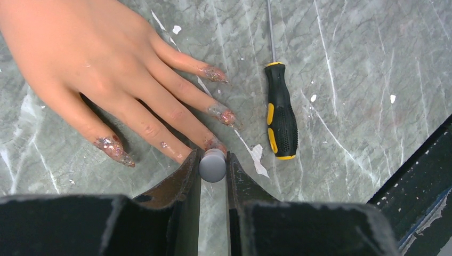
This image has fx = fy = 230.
In a coordinate system for this image where y increases upward, would the round grey brush cap at x=212, y=165 get a lower y value than the screwdriver at x=281, y=121?
Answer: yes
Which of the screwdriver at x=281, y=121 or the round grey brush cap at x=212, y=165 would a wiper moving upward from the image's bottom border reach sooner?
Answer: the round grey brush cap
Is the list [the screwdriver at x=281, y=121, the round grey brush cap at x=212, y=165] already sorted by image x from largest to smallest, with x growing rightward?
Answer: yes
As the camera sees it, on which side, right or left, is the screwdriver at x=281, y=121 free to be touched without a sideways swipe also catching the round grey brush cap at x=212, y=165?
Answer: right
